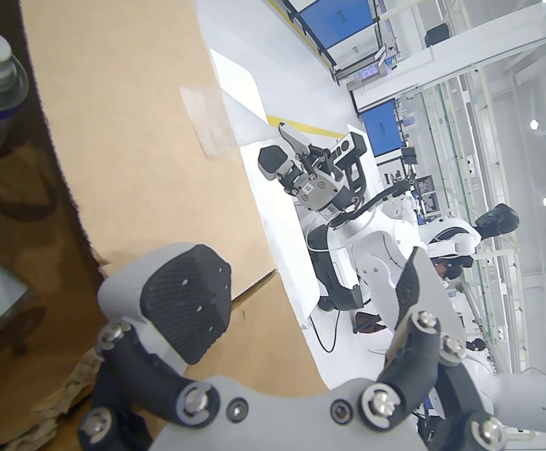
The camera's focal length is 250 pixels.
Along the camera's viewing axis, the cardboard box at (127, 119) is 12.2 centimetres out.
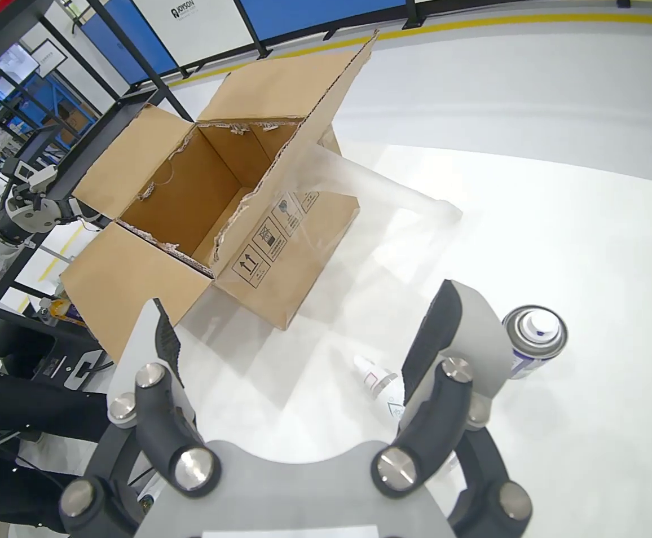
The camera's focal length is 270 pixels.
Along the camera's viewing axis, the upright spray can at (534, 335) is 19.6 centimetres out.
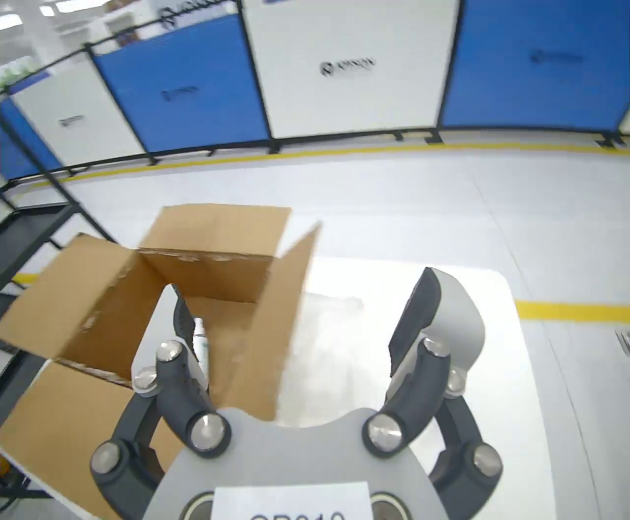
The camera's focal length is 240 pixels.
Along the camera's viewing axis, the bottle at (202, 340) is 45.0 centimetres out.
